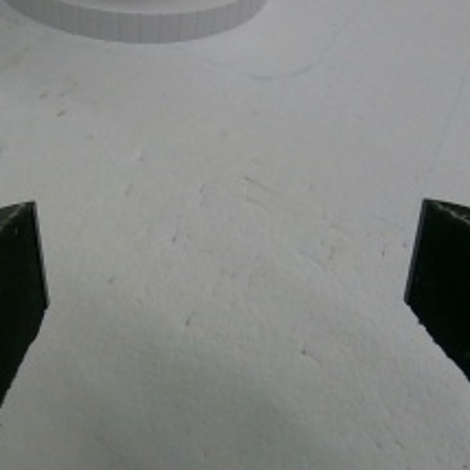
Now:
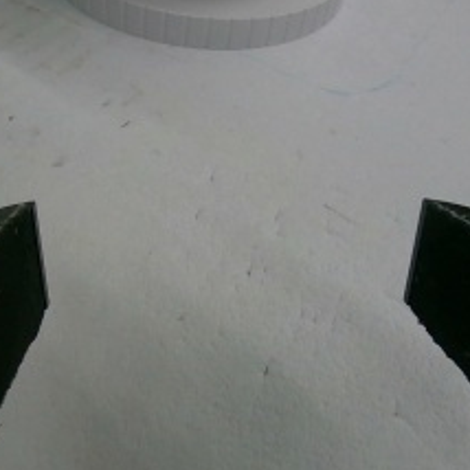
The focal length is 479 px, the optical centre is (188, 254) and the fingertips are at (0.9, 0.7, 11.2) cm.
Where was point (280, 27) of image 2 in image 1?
[206, 20]
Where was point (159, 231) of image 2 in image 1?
[91, 206]
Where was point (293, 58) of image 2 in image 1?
[219, 48]
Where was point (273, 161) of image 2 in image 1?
[199, 140]
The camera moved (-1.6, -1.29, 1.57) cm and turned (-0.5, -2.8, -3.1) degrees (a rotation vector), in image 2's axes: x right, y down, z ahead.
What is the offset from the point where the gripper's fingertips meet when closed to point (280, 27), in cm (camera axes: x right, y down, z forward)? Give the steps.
Match in image 1: (206, 20)
Lens distortion: small
With the camera's turn undone = (206, 20) rotated by (0.5, 2.8, 3.1) degrees = (242, 16)
Disparity in x = 242 - 280 = -38 px
Pixels from centre = 242 - 188 = 54 px
Depth = (focal length * move right - pixels from centre * move ahead) / disparity = (479 * (-1.6) - 54 * 1.57) / (-38) = (-766.4 - 84.78) / (-38) = -851.18 / (-38) = 22.4 cm
Right of the camera = (x - centre x) * depth / focal length = (280 - 188) * 22.4 / 479 = 4.3 cm
Down from the camera = (y - centre y) * depth / focal length = (27 - 254) * 22.4 / 479 = -10.6 cm
From the fingertips = (right, down, depth) - fingertips = (4.3, -10.6, 22.4) - (0.9, 0.7, 11.2) = (3.4, -11.3, 11.2) cm
Would closing now pinch that exact spot? no
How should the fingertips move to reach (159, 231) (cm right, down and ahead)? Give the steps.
Match in image 1: (91, 206)
Lens distortion: small
With the camera's turn undone = (91, 206) rotated by (0.5, 2.8, 3.1) degrees = (118, 198)
Disparity in x = 118 - 159 = -41 px
Pixels from centre = 118 - 188 = -70 px
Depth = (focal length * move right - pixels from centre * move ahead) / disparity = (479 * (-1.6) - (-70) * 1.57) / (-41) = (-766.4 - (-109.9)) / (-41) = -656.5 / (-41) = 16.0 cm
Right of the camera = (x - centre x) * depth / focal length = (159 - 188) * 16.0 / 479 = -1.0 cm
Down from the camera = (y - centre y) * depth / focal length = (231 - 254) * 16.0 / 479 = -0.8 cm
From the fingertips = (right, down, depth) - fingertips = (-1.0, -0.8, 16.0) - (0.9, 0.7, 11.2) = (-1.9, -1.5, 4.8) cm
Would closing now pinch that exact spot? no
